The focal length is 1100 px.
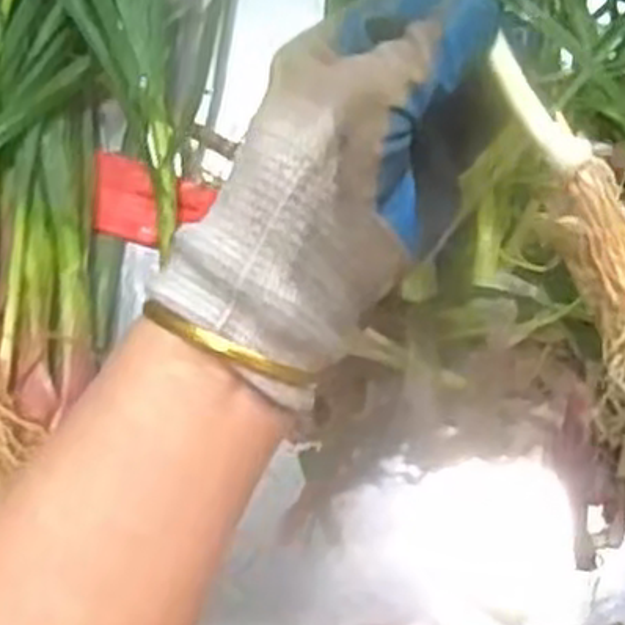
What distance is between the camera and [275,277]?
35.0cm

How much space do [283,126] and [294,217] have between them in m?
0.029

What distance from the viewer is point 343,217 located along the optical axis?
35.1cm

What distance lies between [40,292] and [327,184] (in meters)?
0.281

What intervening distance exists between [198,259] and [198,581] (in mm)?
98

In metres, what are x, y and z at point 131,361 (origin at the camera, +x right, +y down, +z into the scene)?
(-0.054, 0.014, 0.351)

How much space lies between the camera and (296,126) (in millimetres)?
346

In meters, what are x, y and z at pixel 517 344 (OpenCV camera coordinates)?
(0.100, 0.016, 0.534)

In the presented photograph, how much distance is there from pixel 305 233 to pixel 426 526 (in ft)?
0.806

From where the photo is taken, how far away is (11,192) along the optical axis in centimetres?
59.7

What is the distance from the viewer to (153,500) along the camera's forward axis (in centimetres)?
34.2

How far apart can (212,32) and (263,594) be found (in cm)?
30.8

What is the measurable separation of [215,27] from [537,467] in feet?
1.014

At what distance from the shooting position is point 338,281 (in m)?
0.358

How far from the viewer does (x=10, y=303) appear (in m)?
0.584

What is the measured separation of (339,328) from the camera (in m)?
0.365

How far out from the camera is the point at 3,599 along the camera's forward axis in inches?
13.02

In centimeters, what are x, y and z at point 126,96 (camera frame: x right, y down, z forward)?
(-9.9, -11.7, 60.6)
